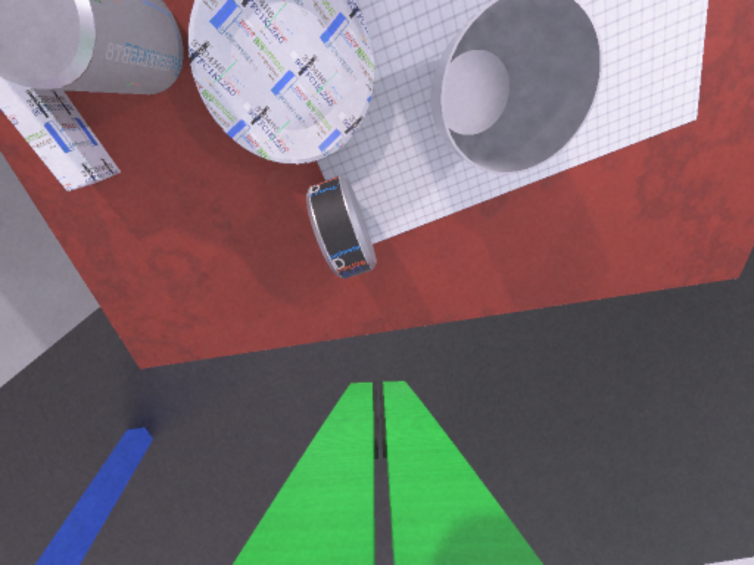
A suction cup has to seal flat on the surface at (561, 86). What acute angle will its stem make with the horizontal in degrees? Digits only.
8
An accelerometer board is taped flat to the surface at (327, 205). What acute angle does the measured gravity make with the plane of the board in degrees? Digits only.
43
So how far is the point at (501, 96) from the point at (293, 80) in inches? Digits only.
7
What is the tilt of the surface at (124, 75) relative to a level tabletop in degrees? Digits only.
90
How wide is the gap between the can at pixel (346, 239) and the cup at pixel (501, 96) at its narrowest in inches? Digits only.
3
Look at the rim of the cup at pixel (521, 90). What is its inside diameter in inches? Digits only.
4
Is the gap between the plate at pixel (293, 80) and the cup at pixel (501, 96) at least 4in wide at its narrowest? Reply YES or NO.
NO.
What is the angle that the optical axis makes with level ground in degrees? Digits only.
61
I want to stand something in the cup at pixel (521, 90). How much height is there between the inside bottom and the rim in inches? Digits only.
4
